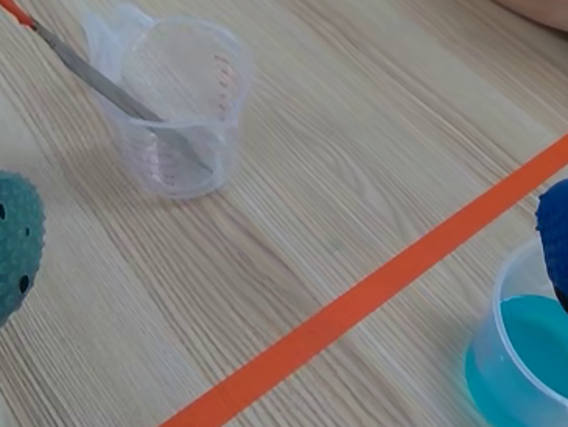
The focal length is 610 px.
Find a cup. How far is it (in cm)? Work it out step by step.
Location: (187, 69)
Opposite edges: (142, 183), (175, 17)
Apparent size = √((175 − 142)² + (183 − 17)²) = 169 px
Actual size ≈ 10.6 cm
Distance from the camera = focal length × actual size ÷ apparent size = 610 × 10.6 ÷ 169 = 38.3 cm
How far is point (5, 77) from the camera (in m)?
0.446
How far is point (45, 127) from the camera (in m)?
0.424
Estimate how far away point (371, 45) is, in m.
0.525
